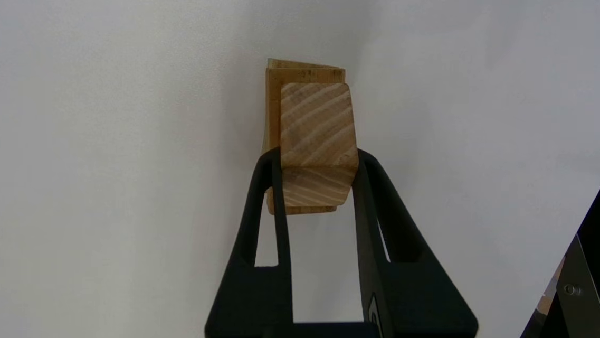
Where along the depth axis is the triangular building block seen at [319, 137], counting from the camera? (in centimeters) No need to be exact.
Approx. 12cm

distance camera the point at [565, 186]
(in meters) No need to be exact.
Approx. 0.21m

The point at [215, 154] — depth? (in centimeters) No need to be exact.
Approx. 18cm

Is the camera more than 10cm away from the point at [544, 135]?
Yes

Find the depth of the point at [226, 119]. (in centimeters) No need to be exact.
Approx. 17cm

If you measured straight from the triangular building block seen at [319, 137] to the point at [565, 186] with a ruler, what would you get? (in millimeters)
Approx. 186mm

